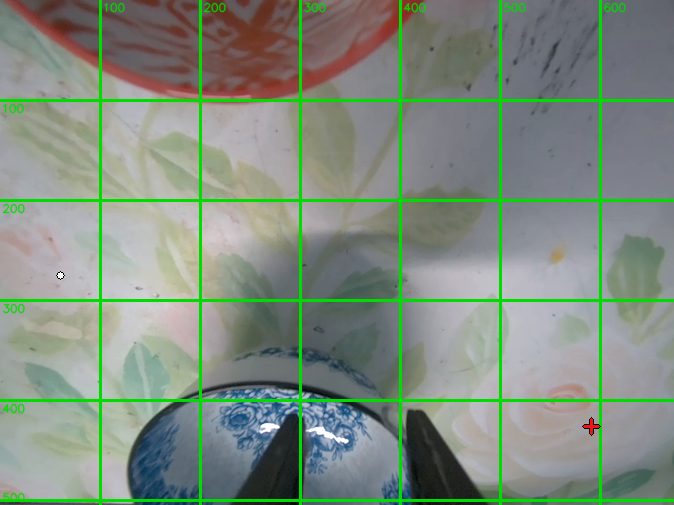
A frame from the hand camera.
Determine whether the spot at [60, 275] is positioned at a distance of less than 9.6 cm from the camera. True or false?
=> false
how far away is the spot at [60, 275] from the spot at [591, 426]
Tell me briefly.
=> That's roughly 31.7 cm.
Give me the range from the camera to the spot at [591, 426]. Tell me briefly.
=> It's about 17.4 cm away.
